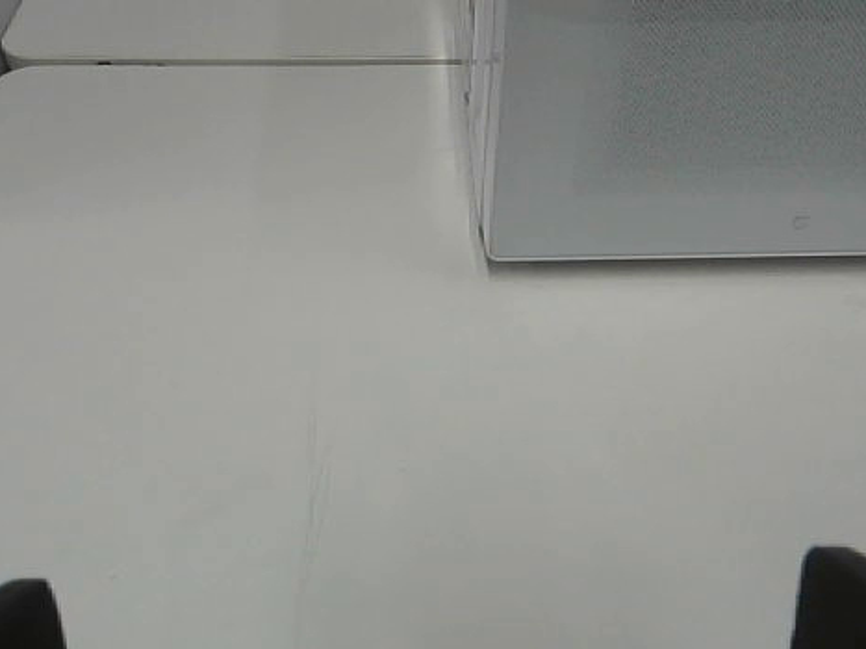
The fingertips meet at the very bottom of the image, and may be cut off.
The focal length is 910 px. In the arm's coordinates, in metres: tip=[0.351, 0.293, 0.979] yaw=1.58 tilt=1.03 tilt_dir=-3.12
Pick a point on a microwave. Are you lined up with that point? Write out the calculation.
Microwave: pixel (644, 128)
Going straight down, the gripper lands: below the image
Gap right in the image ≈ 0.104 m
Gap up in the image ≈ 0.338 m
Image right, in the arm's axes = (cos(yaw), sin(yaw)) = (cos(1.58), sin(1.58)) = (-0.009, 1.000)
Image up, in the arm's axes = (-sin(yaw), cos(yaw)) = (-1.000, -0.009)
Move = gap right × image right + gap up × image up = 0.104 × (-0.009, 1.000) + 0.338 × (-1.000, -0.009) = (-0.339, 0.101) m
Target = tip + move = (0.351, 0.293) + (-0.339, 0.101) = (0.012, 0.394) m
Distance to move = √((-0.339)² + 0.101²) = 0.354 m
Lined up (within 0.02 m)? 0.354 ≥ 0.02, so no
